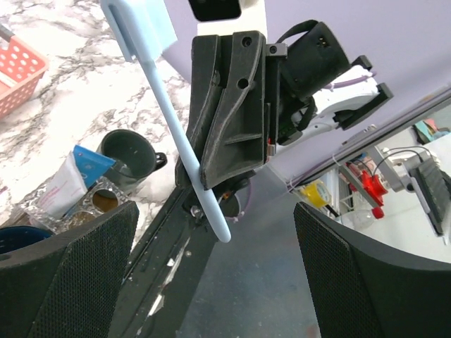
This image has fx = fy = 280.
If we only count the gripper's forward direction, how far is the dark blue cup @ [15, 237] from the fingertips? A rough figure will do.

6 cm

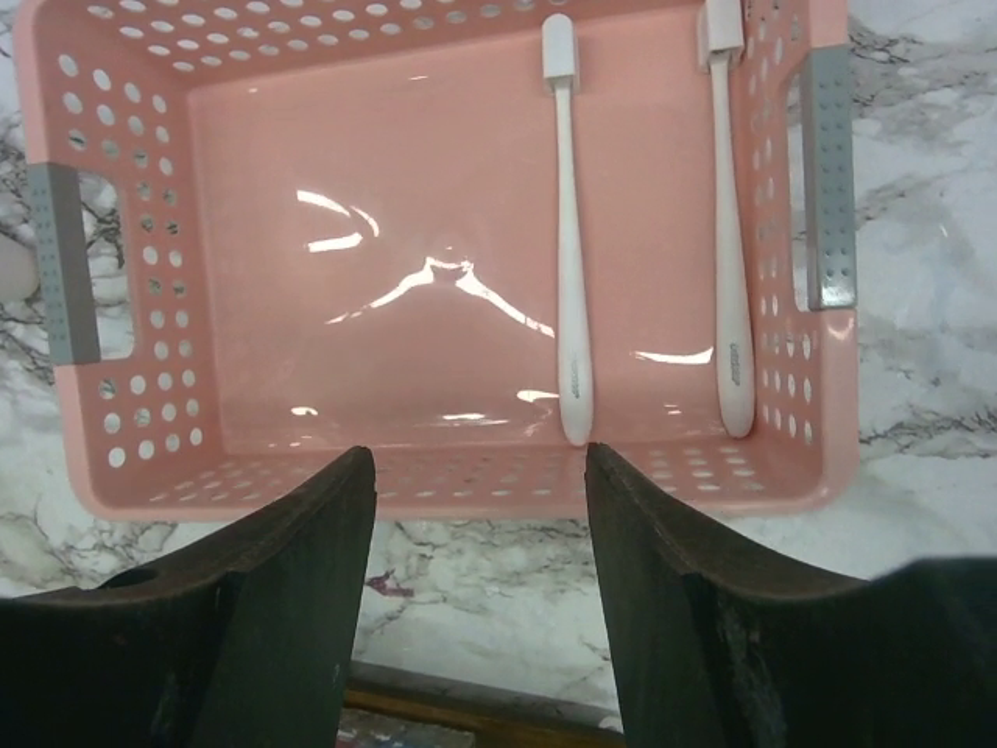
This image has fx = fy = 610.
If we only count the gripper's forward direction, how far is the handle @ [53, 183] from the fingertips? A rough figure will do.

13 cm

